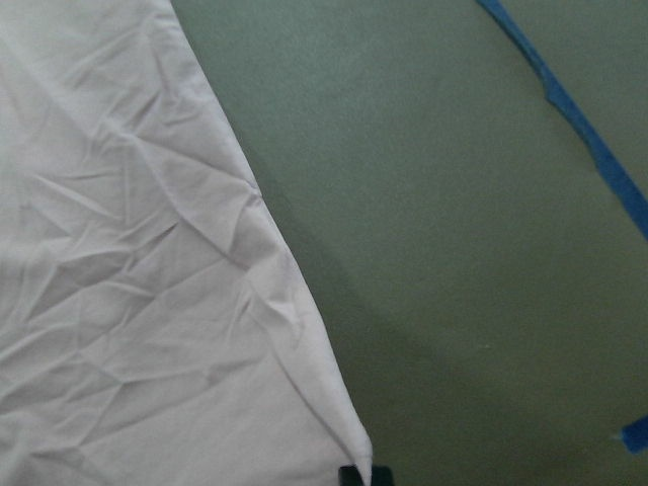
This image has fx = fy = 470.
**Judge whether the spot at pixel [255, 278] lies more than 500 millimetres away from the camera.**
No.

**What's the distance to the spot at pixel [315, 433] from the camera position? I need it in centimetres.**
19.7 centimetres.

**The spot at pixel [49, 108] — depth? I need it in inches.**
10.0 inches.

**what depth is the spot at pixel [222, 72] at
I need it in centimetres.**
24.8 centimetres.

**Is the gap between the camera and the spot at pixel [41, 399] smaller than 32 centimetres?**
Yes.

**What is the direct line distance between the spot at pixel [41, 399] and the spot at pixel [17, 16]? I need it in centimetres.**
21.9 centimetres.

